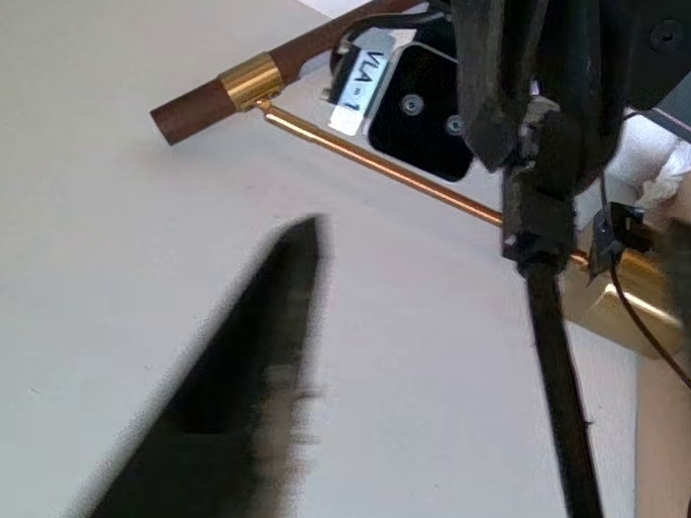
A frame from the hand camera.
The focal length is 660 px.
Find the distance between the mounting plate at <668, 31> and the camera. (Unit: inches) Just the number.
6.8
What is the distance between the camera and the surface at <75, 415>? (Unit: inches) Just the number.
19.0
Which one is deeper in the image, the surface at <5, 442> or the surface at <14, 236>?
surface at <14, 236>
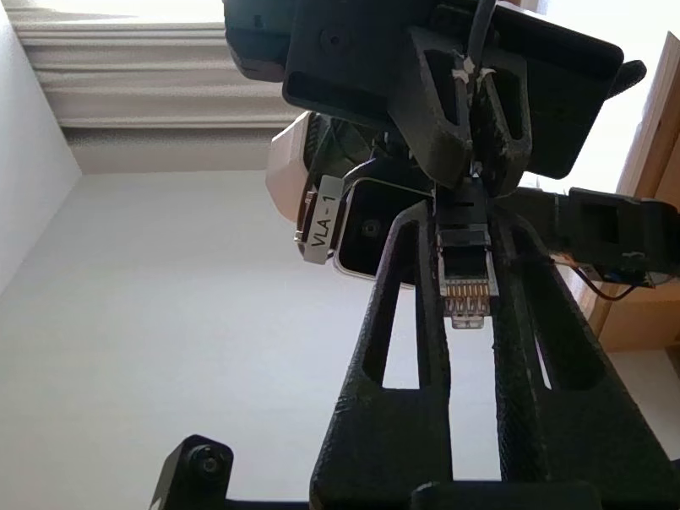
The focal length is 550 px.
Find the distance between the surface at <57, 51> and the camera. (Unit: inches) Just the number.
99.4
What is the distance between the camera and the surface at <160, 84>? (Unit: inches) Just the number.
102.3
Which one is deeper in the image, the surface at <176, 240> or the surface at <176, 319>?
surface at <176, 240>
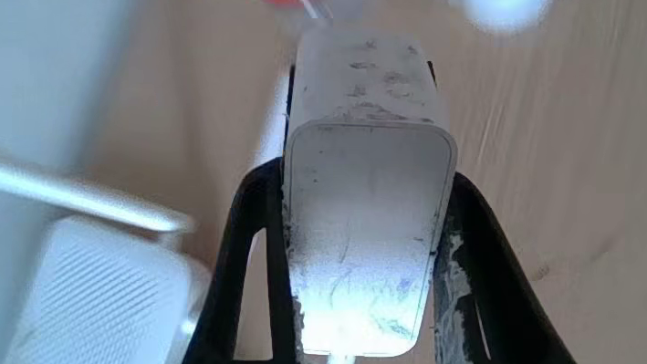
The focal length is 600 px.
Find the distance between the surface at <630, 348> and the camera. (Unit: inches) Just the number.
11.3
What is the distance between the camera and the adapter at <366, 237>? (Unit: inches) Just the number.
4.5
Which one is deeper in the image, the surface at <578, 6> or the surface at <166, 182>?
surface at <166, 182>
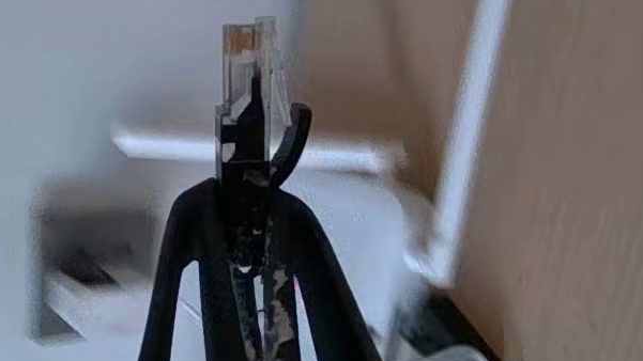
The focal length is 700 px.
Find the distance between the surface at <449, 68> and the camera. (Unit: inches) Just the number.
16.7
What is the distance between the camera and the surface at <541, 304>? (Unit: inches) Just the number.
15.2
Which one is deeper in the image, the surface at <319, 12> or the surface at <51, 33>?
surface at <319, 12>
